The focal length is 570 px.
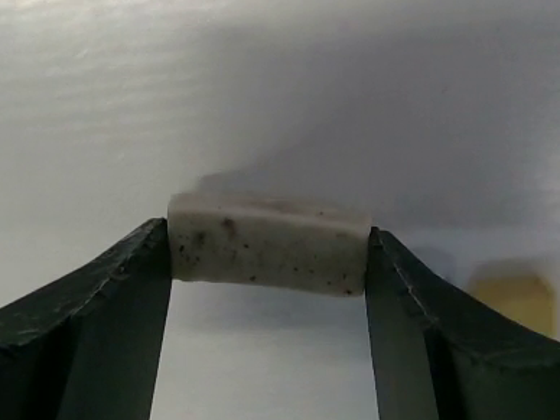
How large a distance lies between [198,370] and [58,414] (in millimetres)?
108

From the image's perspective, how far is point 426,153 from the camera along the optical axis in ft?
0.482

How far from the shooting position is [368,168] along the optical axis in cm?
15.0

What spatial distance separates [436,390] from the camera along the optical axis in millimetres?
77

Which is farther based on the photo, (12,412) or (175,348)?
(175,348)

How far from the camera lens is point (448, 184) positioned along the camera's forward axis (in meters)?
0.150

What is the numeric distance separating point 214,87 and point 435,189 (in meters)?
0.064

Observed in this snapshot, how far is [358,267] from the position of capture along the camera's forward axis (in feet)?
0.468

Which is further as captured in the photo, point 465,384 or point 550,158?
point 550,158

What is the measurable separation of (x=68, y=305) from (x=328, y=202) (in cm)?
8.1

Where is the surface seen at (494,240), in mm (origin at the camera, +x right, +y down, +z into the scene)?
(60, 8, 157)

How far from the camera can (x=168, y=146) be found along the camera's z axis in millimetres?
151

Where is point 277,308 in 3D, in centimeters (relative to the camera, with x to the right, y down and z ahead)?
(-0.1, 2.9, 17.2)

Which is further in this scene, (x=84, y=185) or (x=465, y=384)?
(x=84, y=185)

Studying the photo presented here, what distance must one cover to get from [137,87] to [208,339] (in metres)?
0.081

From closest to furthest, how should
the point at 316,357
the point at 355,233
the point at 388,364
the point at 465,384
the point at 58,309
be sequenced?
the point at 465,384 < the point at 58,309 < the point at 388,364 < the point at 355,233 < the point at 316,357

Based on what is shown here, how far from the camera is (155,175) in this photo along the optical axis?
155 millimetres

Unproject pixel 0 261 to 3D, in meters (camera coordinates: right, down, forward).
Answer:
(-0.084, 0.015, 0.172)

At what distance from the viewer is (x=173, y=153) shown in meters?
0.152

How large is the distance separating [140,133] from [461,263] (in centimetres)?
9.6

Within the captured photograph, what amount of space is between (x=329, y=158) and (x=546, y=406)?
4.17 inches

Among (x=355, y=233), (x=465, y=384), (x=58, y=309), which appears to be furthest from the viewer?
(x=355, y=233)

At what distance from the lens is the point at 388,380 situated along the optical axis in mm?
113
